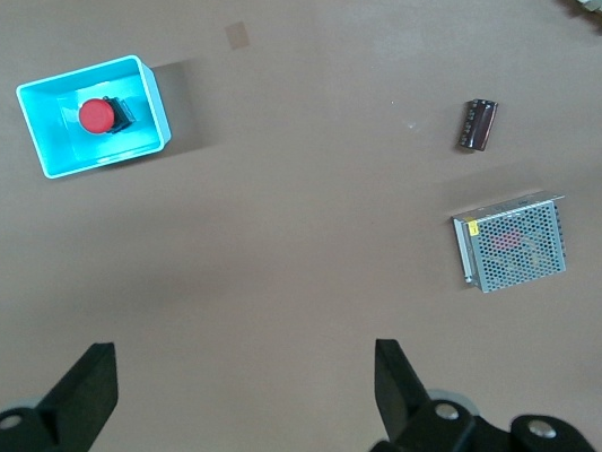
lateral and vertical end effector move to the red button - 0.188 metres to the left; 0.113 metres up
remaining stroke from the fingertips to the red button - 0.324 metres
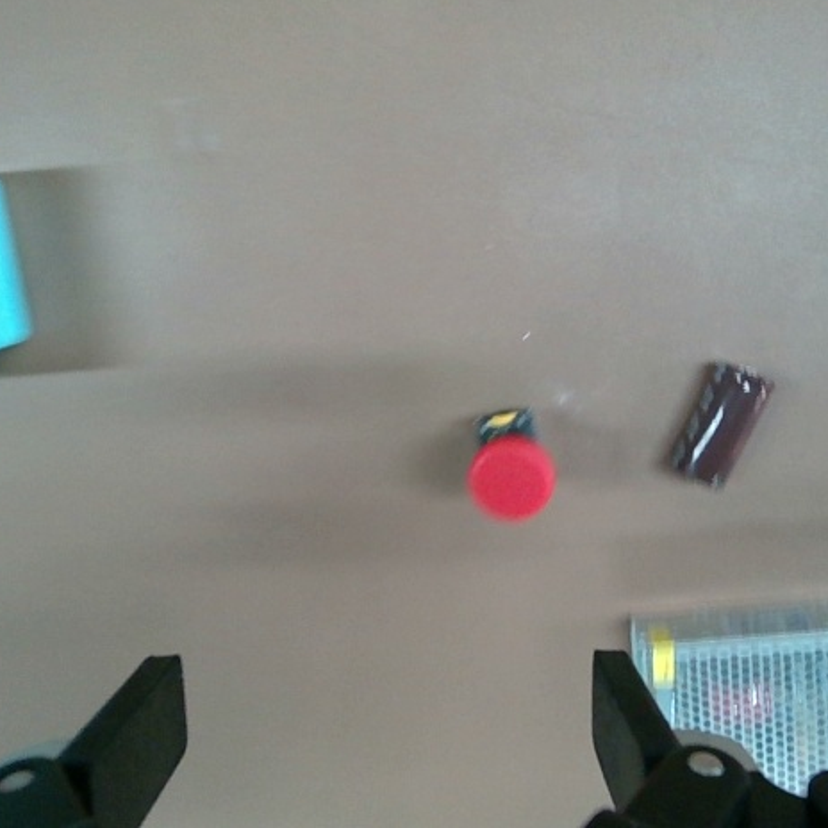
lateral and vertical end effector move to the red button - 0.044 metres to the right; 0.021 metres up
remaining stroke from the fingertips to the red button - 0.147 metres
